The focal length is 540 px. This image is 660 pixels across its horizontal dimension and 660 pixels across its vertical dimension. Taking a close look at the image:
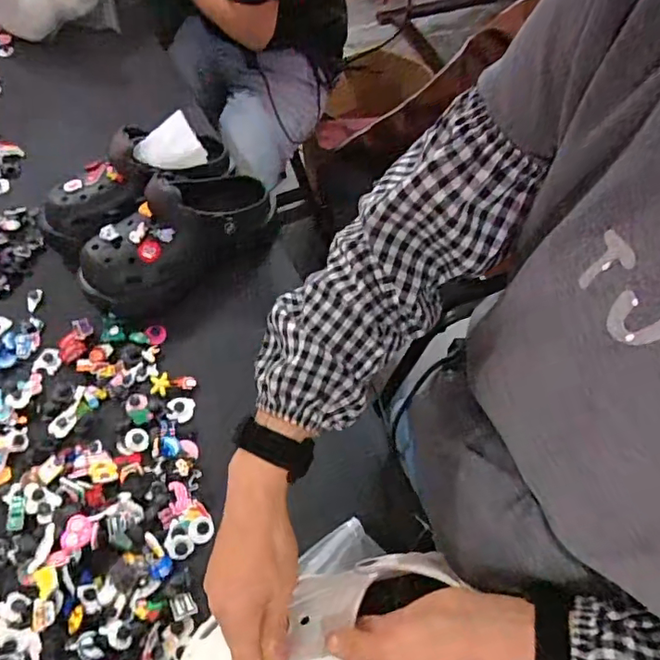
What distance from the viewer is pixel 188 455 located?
55.1 cm

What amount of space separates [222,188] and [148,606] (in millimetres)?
450

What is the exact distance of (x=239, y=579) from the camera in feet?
1.30

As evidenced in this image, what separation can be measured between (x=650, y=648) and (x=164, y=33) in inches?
44.66

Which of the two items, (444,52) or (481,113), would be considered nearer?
(481,113)

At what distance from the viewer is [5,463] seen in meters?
0.55

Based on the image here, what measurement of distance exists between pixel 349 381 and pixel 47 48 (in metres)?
0.91

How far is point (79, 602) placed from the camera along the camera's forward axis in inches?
18.92

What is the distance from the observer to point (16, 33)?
0.91 metres

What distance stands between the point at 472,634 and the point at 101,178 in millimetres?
603

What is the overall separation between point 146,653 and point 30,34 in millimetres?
961

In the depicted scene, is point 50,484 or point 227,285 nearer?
point 50,484

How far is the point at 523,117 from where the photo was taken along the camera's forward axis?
29.1 cm

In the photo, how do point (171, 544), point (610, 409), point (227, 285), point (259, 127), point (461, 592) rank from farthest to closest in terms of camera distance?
point (259, 127)
point (227, 285)
point (171, 544)
point (461, 592)
point (610, 409)

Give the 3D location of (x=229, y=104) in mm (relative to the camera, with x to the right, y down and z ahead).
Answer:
(-212, -477, 1139)

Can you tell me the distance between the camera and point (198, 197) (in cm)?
61.8

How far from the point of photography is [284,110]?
1.16 m

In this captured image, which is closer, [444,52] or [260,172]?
[260,172]

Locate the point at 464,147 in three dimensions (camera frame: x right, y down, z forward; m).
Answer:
(0.075, -0.101, 0.300)

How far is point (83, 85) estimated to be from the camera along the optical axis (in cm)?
98.7

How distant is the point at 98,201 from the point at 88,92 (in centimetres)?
47.5

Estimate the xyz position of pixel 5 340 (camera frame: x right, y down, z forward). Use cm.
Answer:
(-37.2, 1.2, 61.8)

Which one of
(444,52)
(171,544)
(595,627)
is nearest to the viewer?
(595,627)
